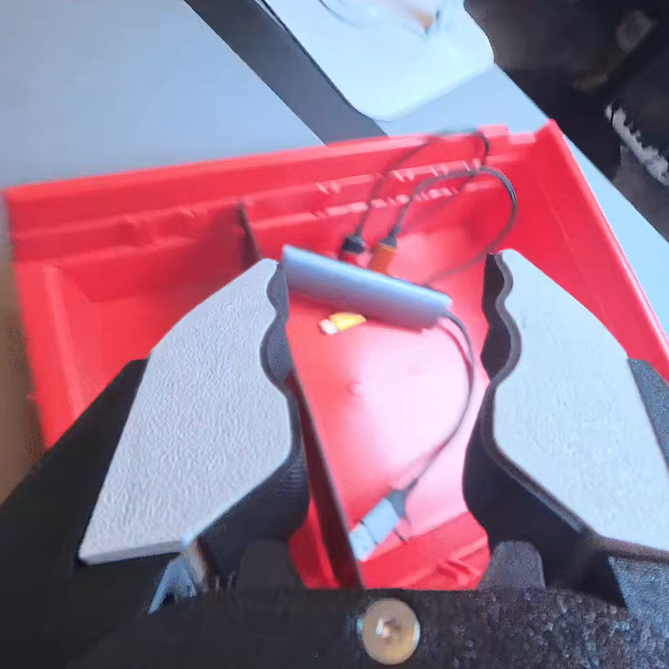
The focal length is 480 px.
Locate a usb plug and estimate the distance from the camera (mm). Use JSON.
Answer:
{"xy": [372, 532], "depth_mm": 271}

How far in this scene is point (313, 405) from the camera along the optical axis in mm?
297

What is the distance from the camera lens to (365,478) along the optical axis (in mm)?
293

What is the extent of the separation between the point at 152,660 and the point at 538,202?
0.302 metres

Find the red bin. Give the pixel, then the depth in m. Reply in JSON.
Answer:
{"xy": [164, 234], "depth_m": 0.248}

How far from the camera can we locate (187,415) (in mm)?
84

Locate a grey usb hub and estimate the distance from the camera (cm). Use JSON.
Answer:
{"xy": [363, 287], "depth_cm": 28.8}

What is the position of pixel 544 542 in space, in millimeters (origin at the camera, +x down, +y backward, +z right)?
(28, -66, 29)

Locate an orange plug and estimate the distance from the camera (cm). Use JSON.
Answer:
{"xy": [385, 254], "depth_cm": 29.9}

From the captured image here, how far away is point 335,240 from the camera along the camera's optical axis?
309 millimetres

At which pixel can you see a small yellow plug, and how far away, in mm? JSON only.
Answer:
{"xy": [341, 321], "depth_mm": 308}

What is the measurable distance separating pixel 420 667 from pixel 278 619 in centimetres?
1.5

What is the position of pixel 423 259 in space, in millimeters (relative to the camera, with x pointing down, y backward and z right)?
(-55, -337, 67)

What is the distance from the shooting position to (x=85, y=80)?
32.7 centimetres

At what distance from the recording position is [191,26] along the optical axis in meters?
0.353

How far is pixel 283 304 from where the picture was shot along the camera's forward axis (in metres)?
0.120

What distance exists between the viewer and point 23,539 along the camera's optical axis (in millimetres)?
69
